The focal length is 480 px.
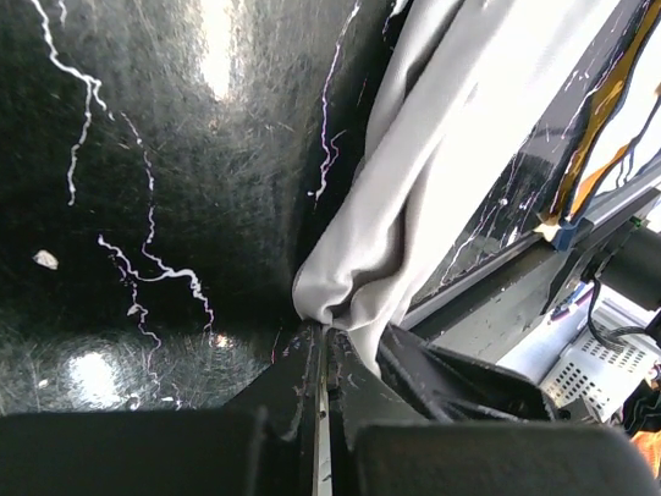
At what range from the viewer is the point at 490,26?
10.2cm

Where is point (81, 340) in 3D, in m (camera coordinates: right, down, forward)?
(-0.050, 0.018, 0.094)

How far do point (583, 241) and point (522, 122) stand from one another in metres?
0.255

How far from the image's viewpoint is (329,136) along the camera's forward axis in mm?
111

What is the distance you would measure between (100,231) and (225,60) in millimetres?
37

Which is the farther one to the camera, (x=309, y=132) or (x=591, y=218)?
(x=591, y=218)

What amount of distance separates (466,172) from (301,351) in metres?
0.079

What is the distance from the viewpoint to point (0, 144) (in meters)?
0.066

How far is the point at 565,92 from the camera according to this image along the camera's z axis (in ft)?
0.628

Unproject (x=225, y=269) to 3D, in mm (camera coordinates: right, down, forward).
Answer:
(-25, 5, 112)

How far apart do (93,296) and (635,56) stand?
0.798ft

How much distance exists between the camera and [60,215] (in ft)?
0.254

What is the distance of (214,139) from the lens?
9.0cm

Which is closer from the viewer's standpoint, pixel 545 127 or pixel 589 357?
pixel 545 127

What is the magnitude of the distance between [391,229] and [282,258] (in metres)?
0.029

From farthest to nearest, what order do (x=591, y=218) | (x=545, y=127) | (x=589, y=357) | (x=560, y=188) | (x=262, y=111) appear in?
(x=589, y=357) → (x=591, y=218) → (x=560, y=188) → (x=545, y=127) → (x=262, y=111)

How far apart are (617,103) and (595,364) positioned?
63.1 cm

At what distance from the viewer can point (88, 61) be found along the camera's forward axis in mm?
68

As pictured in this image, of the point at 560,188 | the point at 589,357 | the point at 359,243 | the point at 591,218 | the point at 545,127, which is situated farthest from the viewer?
the point at 589,357

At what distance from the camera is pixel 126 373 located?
0.108m

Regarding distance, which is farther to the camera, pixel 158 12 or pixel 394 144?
pixel 394 144

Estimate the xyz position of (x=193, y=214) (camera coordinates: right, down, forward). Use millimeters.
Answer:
(-28, -7, 96)

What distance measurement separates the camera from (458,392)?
6.63 inches
